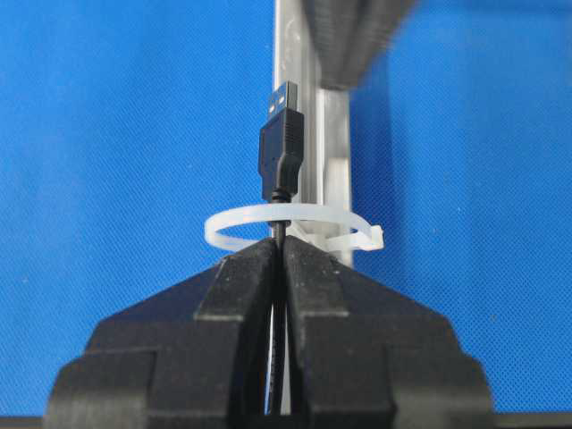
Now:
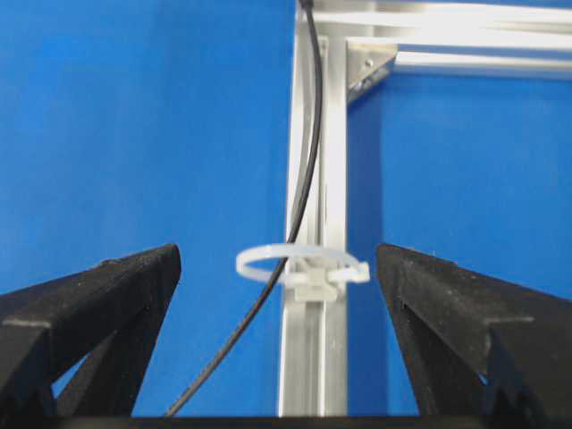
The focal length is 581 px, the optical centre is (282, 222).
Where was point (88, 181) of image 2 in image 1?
[26, 135]
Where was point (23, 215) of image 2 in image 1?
out of view
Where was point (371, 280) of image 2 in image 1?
[385, 246]
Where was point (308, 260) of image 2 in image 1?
[302, 226]
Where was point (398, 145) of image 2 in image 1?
[410, 79]
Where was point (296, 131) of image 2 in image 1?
[283, 63]
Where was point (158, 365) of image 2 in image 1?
hidden
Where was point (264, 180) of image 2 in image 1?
[246, 126]
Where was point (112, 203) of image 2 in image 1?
[56, 160]
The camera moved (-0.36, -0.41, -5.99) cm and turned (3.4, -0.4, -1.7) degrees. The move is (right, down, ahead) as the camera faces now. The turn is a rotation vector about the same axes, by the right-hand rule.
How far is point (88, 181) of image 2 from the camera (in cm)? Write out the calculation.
Same point in image 1: (26, 135)
Lens distortion: small
With the camera's turn undone = (26, 135) rotated by (-3.4, 0.4, 1.7) degrees = (35, 163)
Disparity in x = 35 - 88 = -53 px
Pixels from centre = 35 - 282 = -247 px
Depth = (focal length × move right - pixels from centre × move ahead) / disparity = (581 × (-0.36) - (-247) × (-5.99)) / (-53) = (-209.16 - 1479.53) / (-53) = -1688.69 / (-53) = 31.9 cm
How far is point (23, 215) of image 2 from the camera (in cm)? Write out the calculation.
Same point in image 1: out of view, so can't triangulate
Depth by eye ≈ 30.7 cm
